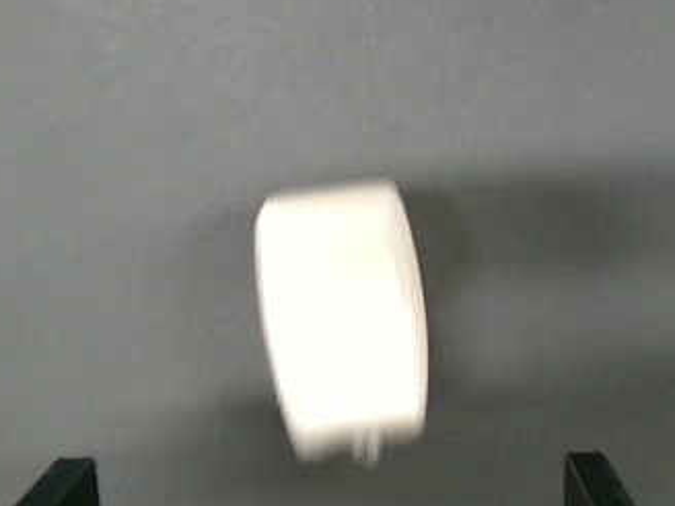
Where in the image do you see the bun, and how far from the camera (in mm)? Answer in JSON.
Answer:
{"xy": [340, 319], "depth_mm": 183}

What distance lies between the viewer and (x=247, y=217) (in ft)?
0.73

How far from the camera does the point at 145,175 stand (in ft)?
0.73

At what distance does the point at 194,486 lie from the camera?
23.8 centimetres

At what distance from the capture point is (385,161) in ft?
0.71

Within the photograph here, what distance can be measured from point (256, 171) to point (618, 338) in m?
0.11

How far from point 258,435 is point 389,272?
0.08 metres

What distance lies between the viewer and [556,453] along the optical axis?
230 mm

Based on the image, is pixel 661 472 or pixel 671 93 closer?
pixel 671 93

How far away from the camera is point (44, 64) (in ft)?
0.71

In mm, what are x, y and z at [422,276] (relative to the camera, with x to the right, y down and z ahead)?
(24, 6, 222)

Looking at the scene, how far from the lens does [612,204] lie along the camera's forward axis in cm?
21.6

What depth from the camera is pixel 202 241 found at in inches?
8.82

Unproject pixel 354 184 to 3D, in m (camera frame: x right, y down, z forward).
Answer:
(0.005, -0.019, 0.219)

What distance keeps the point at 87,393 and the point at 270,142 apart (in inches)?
3.52

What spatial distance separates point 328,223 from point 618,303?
8.9 centimetres
